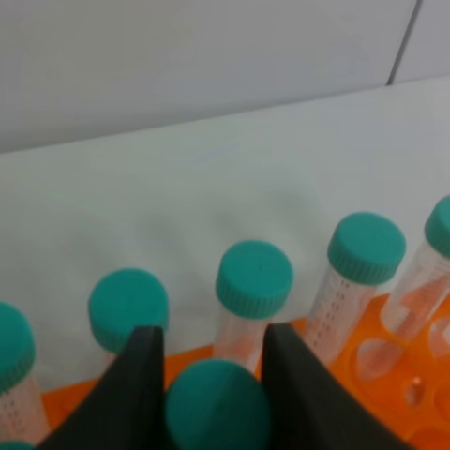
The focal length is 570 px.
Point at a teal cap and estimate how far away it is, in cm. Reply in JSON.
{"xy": [217, 405], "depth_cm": 10.1}
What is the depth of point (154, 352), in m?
0.106
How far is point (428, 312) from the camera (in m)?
0.197
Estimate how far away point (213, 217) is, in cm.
30.7
